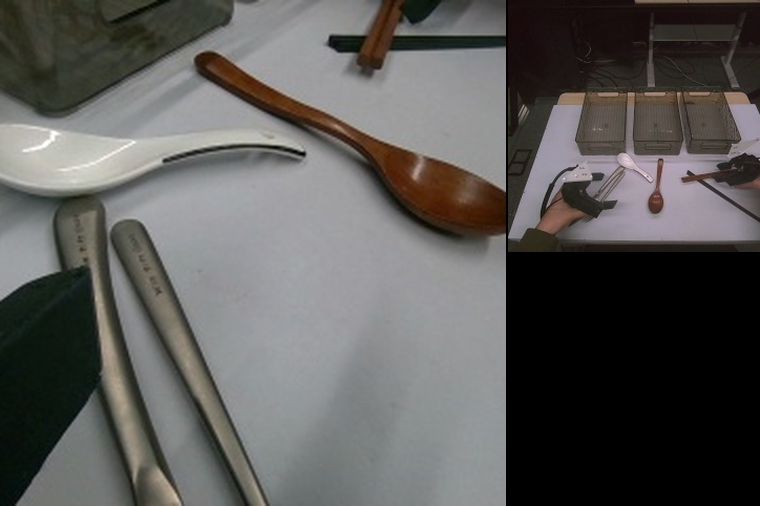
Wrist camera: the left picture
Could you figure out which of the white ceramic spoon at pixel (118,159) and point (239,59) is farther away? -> Looks like point (239,59).
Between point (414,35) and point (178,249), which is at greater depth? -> Looks like point (414,35).
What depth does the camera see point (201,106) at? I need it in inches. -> Estimated at 9.2 inches.
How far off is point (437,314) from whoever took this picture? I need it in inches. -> The camera is 6.7 inches from point (437,314).
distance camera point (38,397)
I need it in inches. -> Estimated at 2.7 inches.
